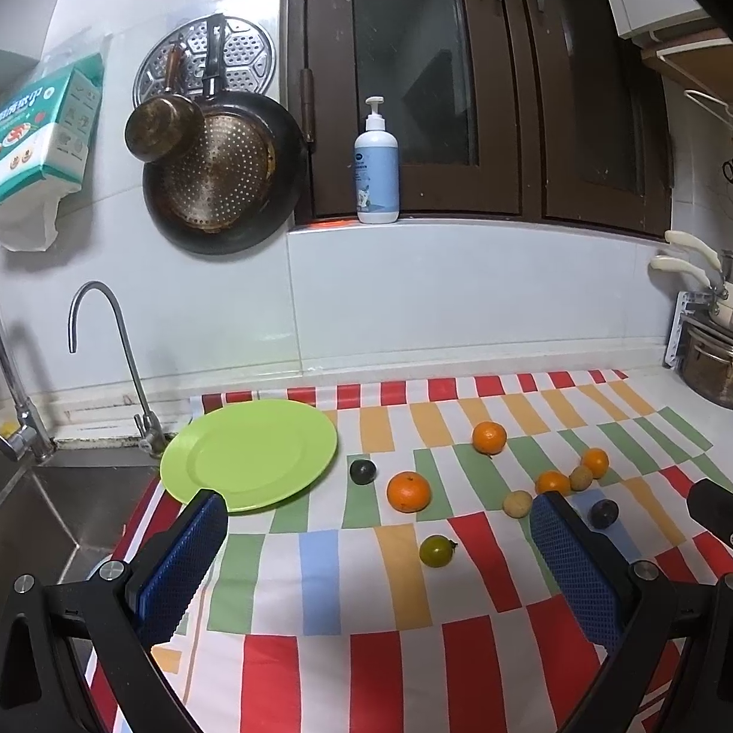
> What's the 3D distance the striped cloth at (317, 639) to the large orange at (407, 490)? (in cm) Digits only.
15.9
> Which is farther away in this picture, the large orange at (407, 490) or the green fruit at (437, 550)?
large orange
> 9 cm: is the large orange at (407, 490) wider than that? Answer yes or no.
No.
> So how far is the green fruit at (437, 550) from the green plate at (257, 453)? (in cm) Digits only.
25.3
